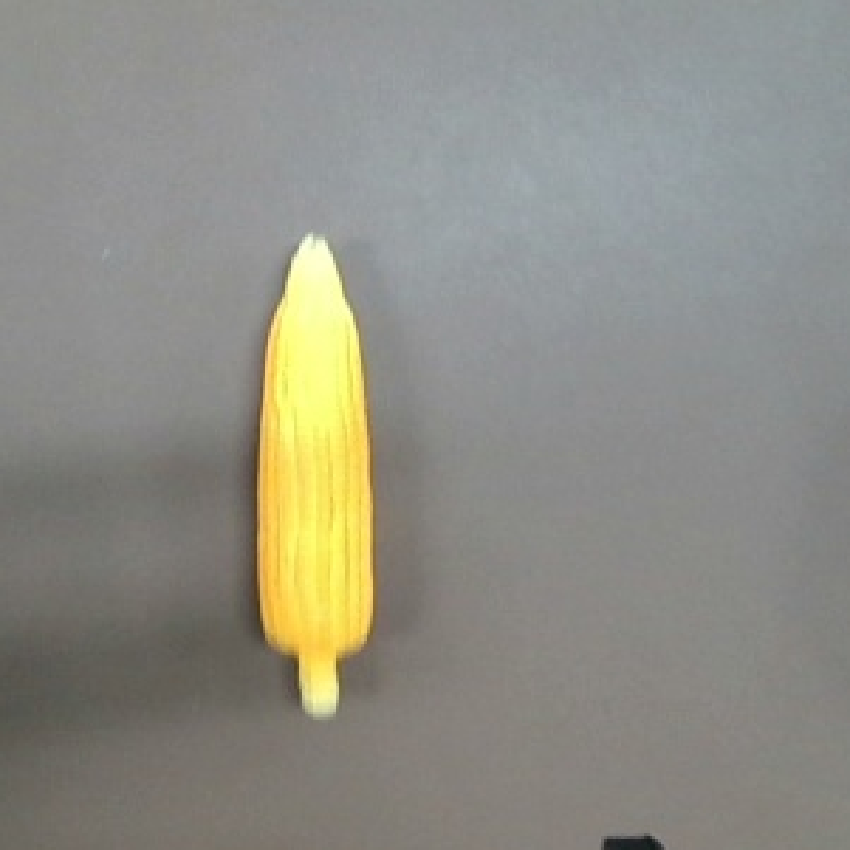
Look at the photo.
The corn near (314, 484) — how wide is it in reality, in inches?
1.9 inches

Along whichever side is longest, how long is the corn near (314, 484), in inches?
8.4 inches

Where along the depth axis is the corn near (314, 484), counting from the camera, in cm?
46.3 centimetres

